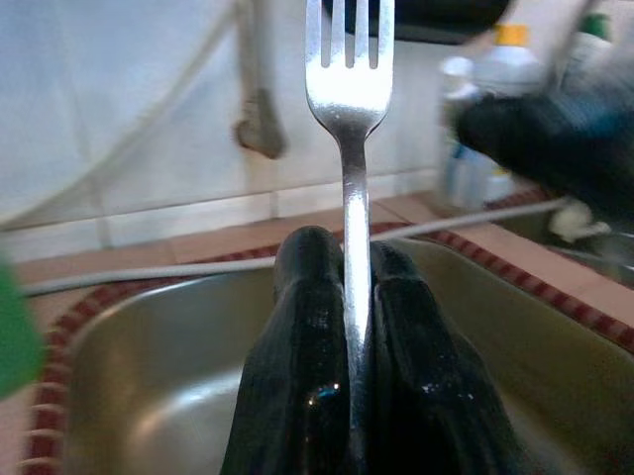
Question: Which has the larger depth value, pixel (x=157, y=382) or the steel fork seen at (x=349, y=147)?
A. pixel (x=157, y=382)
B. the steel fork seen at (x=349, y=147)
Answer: A.

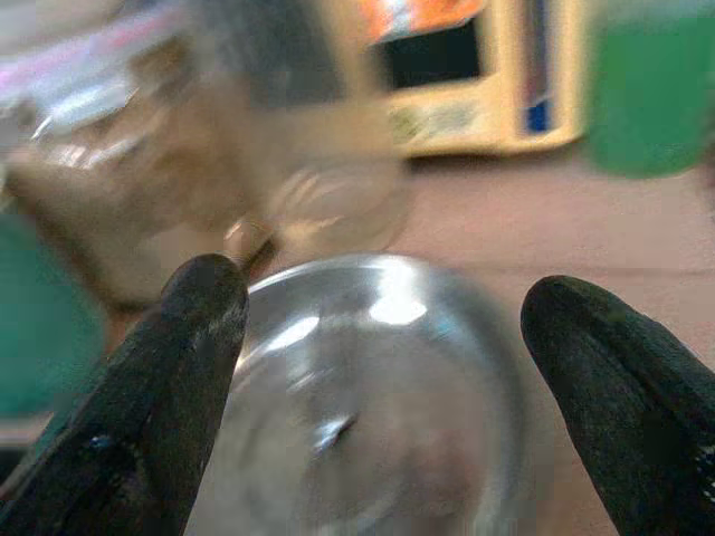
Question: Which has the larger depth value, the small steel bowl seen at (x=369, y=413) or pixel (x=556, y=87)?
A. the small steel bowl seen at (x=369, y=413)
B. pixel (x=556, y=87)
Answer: B.

